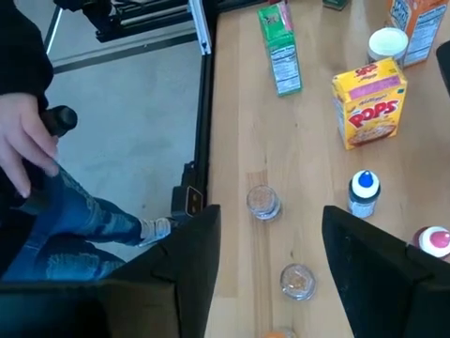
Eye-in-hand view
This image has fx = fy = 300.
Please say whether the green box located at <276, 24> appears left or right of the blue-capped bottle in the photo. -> left
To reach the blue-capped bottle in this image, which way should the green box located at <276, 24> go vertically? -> down
